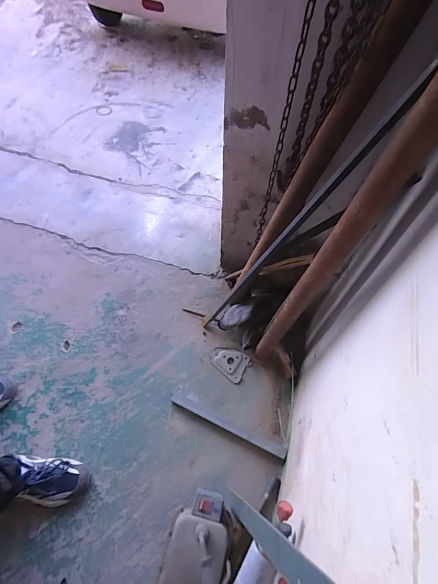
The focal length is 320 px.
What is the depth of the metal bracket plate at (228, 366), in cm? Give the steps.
Opposite edges: (212, 353), (245, 372)
Physical span ≈ 12.8 cm
Apparent span = √((245 − 212)² + (372 − 353)²) = 38 px
Depth = focal length × physical span ÷ apparent span = 320 × 12.8 ÷ 38 = 107.8 cm
